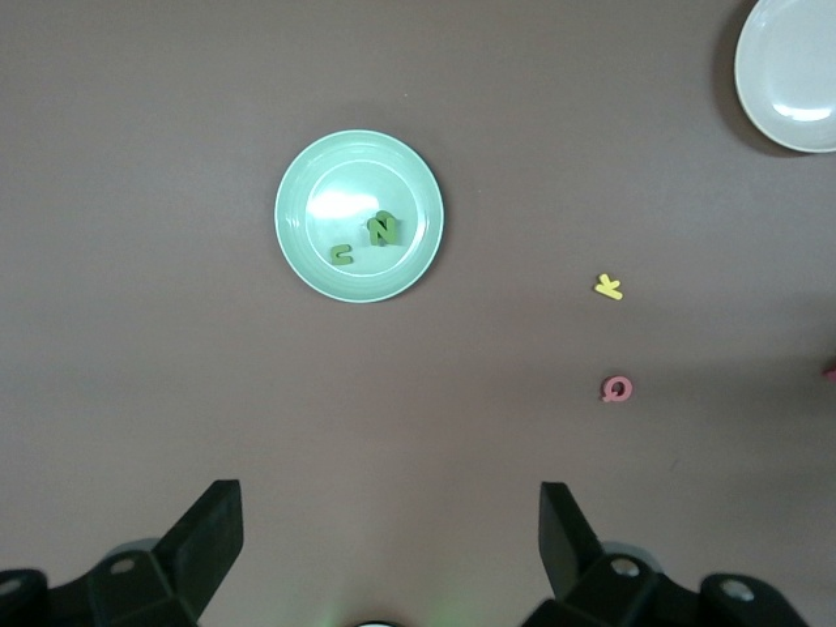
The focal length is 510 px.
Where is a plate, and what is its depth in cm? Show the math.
Position in the image: (358, 199)
Edges: (359, 129), (359, 302)
Size in pixels = 302 - 129 = 173 px
Physical size: about 20.0 cm
Distance from the camera = focal length * physical size / size in pixels = 510 * 20.0 / 173 = 59.0 cm
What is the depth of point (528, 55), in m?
0.577
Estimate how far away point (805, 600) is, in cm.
66.9
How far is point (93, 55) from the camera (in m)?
0.599
